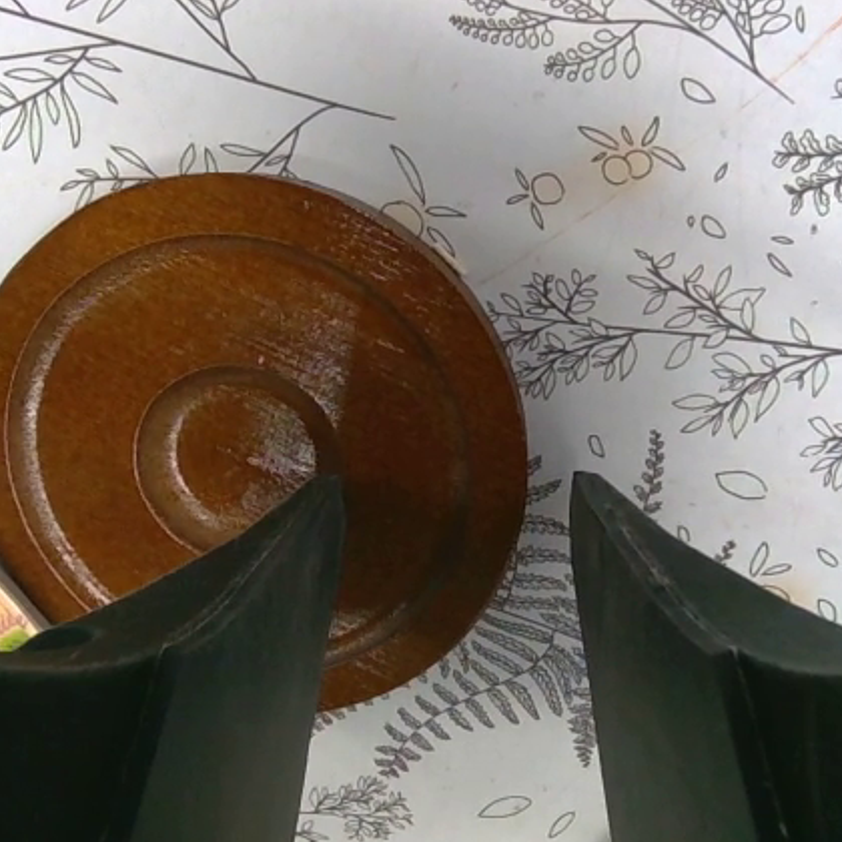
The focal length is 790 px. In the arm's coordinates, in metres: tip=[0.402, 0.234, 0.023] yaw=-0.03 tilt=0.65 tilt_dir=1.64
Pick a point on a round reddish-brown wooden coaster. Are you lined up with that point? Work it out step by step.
Round reddish-brown wooden coaster: at (213, 339)
Spot straight below the gripper: (454, 490)
Offset right in the picture ≈ -0.045 m
Offset up in the picture ≈ 0.029 m
Picture right, in the arm's axes = (cos(yaw), sin(yaw)) = (cos(-0.03), sin(-0.03)) = (1.000, -0.030)
Picture up, in the arm's axes = (-sin(yaw), cos(yaw)) = (0.030, 1.000)
Move = offset right × picture right + offset up × picture up = -0.045 × (1.000, -0.030) + 0.029 × (0.030, 1.000) = (-0.044, 0.030) m
New position = tip + move = (0.402, 0.234) + (-0.044, 0.030) = (0.358, 0.264) m
Length of the move = √((-0.044)² + 0.030²) = 0.053 m
Lined up (within 0.02 m)? 0.053 ≥ 0.02, so no
